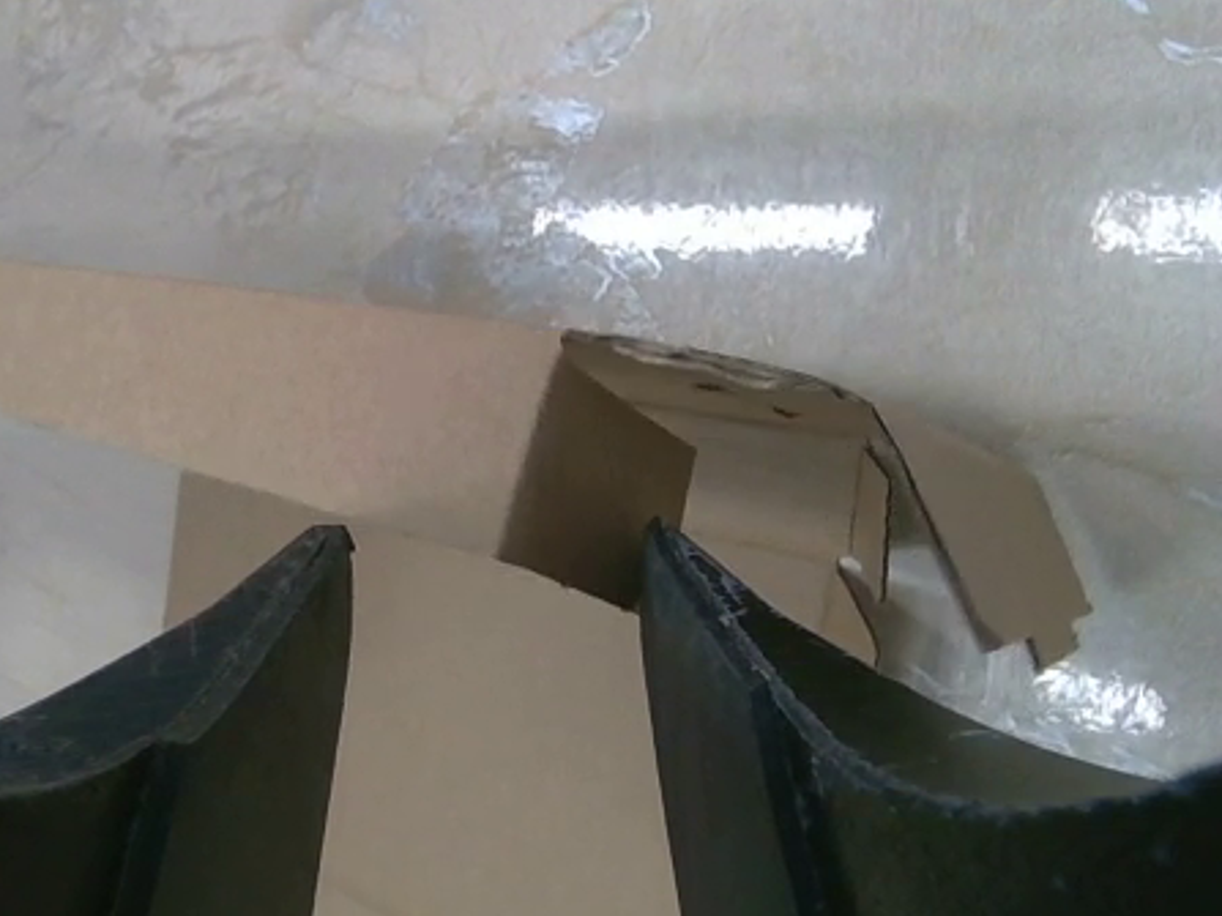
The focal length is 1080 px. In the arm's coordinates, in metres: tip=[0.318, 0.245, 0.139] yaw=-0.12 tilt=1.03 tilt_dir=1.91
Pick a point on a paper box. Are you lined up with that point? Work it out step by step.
Paper box: pixel (498, 463)
Spot straight below the gripper: (490, 547)
Error right in the image ≈ 0.008 m
Error up in the image ≈ 0.012 m
Image right, in the arm's axes = (cos(yaw), sin(yaw)) = (cos(-0.12), sin(-0.12)) = (0.993, -0.120)
Image up, in the arm's axes = (-sin(yaw), cos(yaw)) = (0.120, 0.993)
Move = error right × image right + error up × image up = 0.008 × (0.993, -0.120) + 0.012 × (0.120, 0.993) = (0.009, 0.011) m
New position = tip + move = (0.318, 0.245) + (0.009, 0.011) = (0.327, 0.256) m
Length of the move = √(0.009² + 0.011²) = 0.014 m
Lined up (within 0.02 m)? 0.014 < 0.02, so yes
